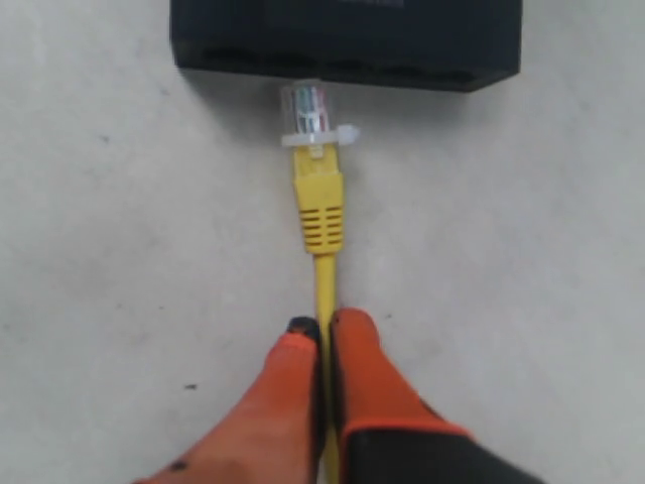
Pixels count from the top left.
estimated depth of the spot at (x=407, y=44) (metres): 0.113
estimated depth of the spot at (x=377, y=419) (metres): 0.073
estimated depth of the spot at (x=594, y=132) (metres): 0.154
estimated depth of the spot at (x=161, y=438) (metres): 0.127
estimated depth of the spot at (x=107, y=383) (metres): 0.124
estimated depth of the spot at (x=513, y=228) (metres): 0.149
